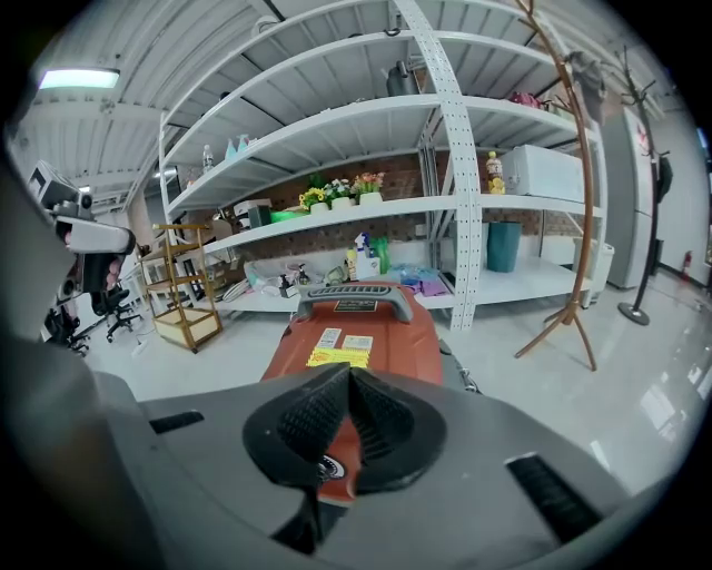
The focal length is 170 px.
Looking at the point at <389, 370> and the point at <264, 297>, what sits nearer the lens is the point at <389, 370>.
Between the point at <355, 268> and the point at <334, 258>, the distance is nineteen inches.
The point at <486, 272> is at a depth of thirty-four inches.
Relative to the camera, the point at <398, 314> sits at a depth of seven inches.
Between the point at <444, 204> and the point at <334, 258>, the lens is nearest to the point at <444, 204>.
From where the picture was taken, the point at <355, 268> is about thirty-seven inches away.
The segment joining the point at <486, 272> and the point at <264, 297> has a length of fifty-six inches.
